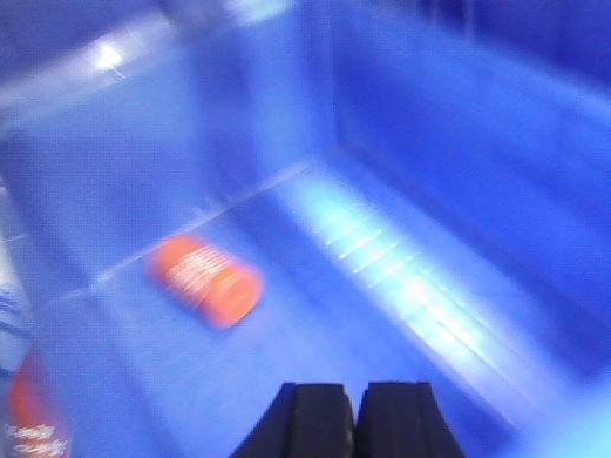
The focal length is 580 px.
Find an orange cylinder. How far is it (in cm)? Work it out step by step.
Position in the image: (204, 281)
Opposite edges: (185, 302), (223, 253)
Apparent size = sqrt((223 - 185)**2 + (302 - 253)**2) = 62 px
Real size ~ 5.1 cm
Depth = focal length * real size / apparent size = 580 * 5.1 / 62 = 47.7 cm
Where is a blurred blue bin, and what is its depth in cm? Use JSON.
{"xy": [511, 176], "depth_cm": 42.5}
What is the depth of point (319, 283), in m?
0.495
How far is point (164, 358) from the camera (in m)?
0.463
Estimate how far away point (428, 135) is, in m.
0.490
